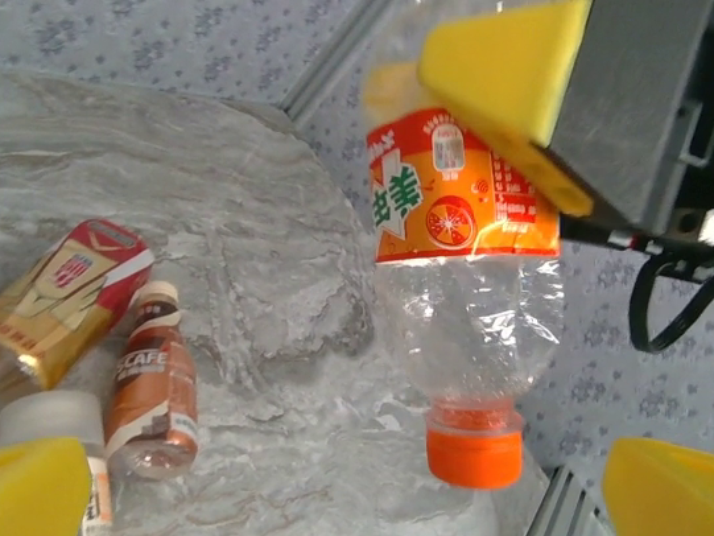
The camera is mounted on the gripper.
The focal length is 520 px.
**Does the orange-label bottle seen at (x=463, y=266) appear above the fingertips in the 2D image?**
yes

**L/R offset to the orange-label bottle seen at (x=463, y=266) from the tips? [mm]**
right by 34

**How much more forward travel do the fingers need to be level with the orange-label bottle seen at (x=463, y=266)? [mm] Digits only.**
67

